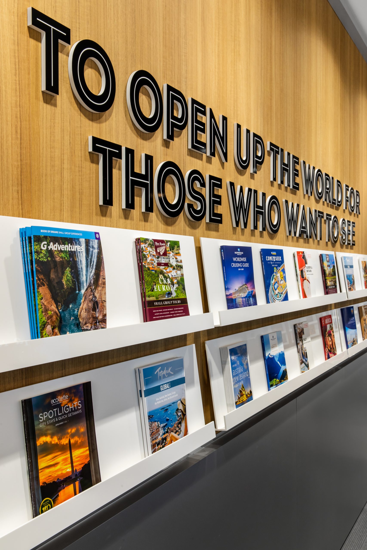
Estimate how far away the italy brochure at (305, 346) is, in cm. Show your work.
Opposite edges: (300, 322), (307, 370)
Real size ≈ 27.7 cm
Size in the image = √((307 − 300)² + (370 − 322)²) = 49 px
Focal length ≈ 390 px
Depth = focal length × real size ÷ size in the image = 390 × 27.7 ÷ 49 = 220.5 cm
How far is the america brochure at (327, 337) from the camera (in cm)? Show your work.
Opposite edges: (325, 315), (331, 357)
Real size ≈ 27.6 cm
Size in the image = √((331 − 325)² + (357 − 315)²) = 42 px
Depth = focal length × real size ÷ size in the image = 390 × 27.6 ÷ 42 = 256.3 cm
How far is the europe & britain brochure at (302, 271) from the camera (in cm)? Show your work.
Opposite edges: (299, 250), (305, 298)
Real size ≈ 27.1 cm
Size in the image = √((305 − 299)² + (298 − 250)²) = 48 px
Depth = focal length × real size ÷ size in the image = 390 × 27.1 ÷ 48 = 220.2 cm
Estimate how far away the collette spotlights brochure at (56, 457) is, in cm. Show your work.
Opposite edges: (89, 382), (33, 516)
Real size ≈ 36.3 cm
Size in the image = √((89 − 33)² + (516 − 382)²) = 145 px
Depth = focal length × real size ÷ size in the image = 390 × 36.3 ÷ 145 = 97.6 cm
